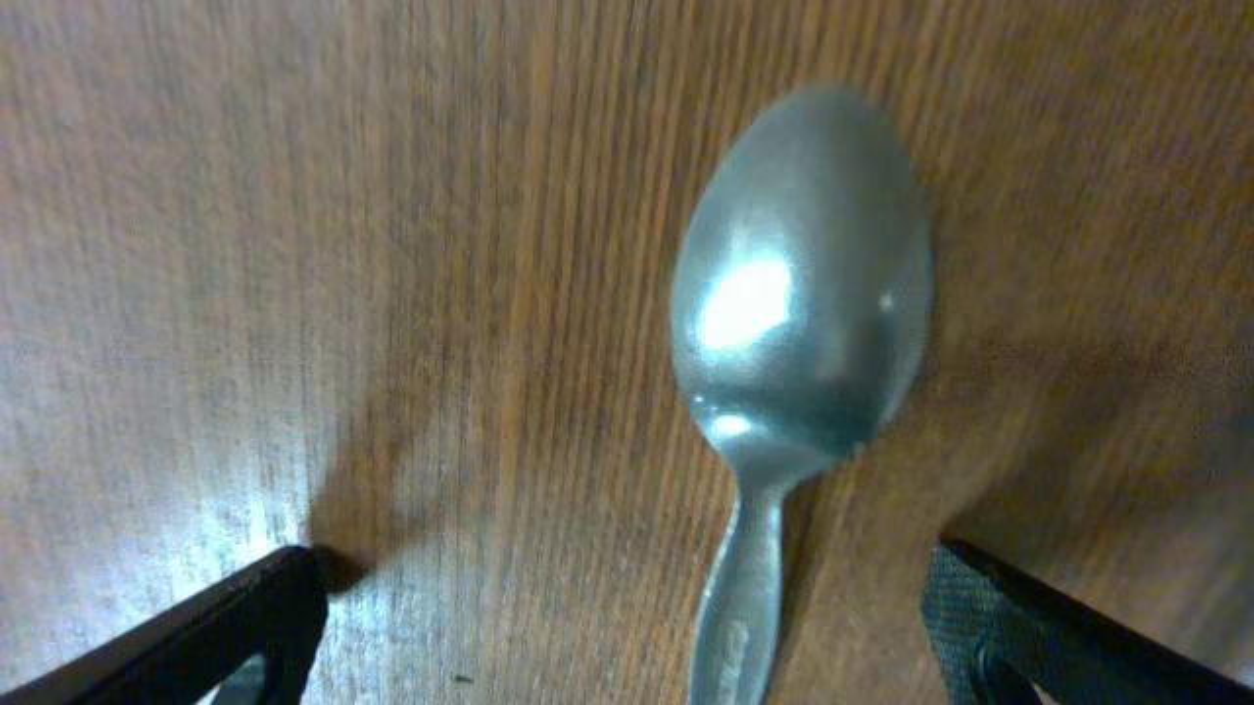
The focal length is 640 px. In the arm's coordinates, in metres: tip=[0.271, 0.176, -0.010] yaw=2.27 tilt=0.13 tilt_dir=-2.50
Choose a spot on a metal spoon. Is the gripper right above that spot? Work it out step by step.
Metal spoon: at (804, 271)
Where the gripper would land: (622, 568)
Offset right in the image ≈ 0.021 m
Offset up in the image ≈ 0.047 m
Image right, in the arm's axes = (cos(yaw), sin(yaw)) = (cos(2.27), sin(2.27)) = (-0.644, 0.765)
Image up, in the arm's axes = (-sin(yaw), cos(yaw)) = (-0.765, -0.644)
Move = offset right × image right + offset up × image up = 0.021 × (-0.644, 0.765) + 0.047 × (-0.765, -0.644) = (-0.049, -0.014) m
Goal = tip + move = (0.271, 0.176) + (-0.049, -0.014) = (0.222, 0.162) m
Distance to move = √((-0.049)² + (-0.014)²) = 0.051 m
Lined up (within 0.02 m)? 0.051 ≥ 0.02, so no
